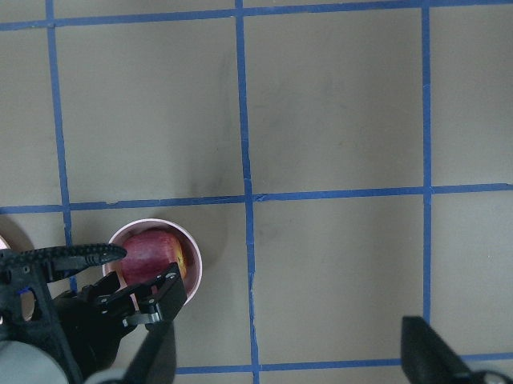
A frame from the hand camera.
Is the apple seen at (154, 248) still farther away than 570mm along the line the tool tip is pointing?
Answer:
No.
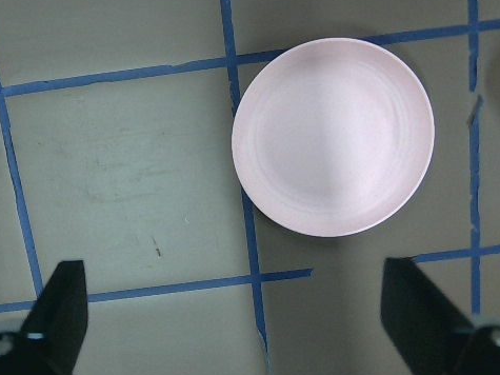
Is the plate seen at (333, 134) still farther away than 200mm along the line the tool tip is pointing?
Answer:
Yes.
